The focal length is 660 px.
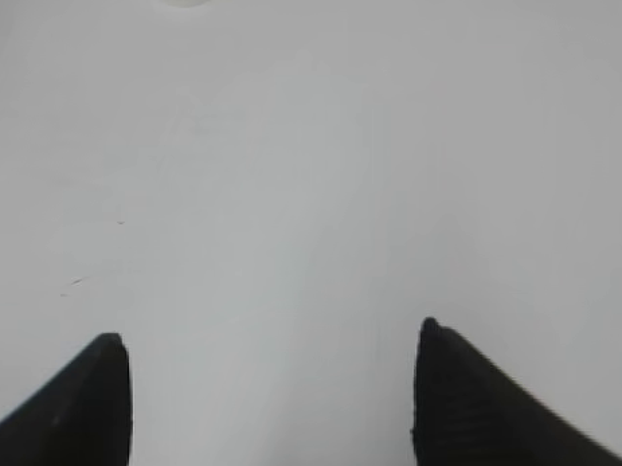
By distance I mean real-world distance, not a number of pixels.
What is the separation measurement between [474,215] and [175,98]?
0.224m

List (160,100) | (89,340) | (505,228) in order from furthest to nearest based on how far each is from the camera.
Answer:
1. (160,100)
2. (505,228)
3. (89,340)

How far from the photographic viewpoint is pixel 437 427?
0.361ft

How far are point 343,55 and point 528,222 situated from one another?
0.189m

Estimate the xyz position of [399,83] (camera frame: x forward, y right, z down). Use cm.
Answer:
(48.6, 6.5, -10.9)

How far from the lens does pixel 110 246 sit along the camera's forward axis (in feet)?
1.305

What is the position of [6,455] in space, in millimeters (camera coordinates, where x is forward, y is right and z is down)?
(76, -36, 26)

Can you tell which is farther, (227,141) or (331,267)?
(227,141)

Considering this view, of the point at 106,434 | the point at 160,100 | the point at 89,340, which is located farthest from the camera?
the point at 160,100

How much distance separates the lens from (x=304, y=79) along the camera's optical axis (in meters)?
0.485

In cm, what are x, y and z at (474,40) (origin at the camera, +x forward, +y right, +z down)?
(51.4, 12.5, -14.7)

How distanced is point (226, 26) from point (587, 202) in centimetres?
29.5

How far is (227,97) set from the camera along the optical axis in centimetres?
47.3

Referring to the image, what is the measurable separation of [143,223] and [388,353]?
170 millimetres

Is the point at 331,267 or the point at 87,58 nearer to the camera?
the point at 331,267

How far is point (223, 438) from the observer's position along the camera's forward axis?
1.094ft

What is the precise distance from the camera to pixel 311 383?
0.352 m

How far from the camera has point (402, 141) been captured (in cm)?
45.3

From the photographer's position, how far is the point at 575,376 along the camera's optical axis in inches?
14.15

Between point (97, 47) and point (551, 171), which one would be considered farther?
point (97, 47)

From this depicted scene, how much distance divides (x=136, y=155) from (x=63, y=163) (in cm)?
4.8

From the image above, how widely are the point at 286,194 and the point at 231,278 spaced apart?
0.235 ft

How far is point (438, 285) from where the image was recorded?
0.389m
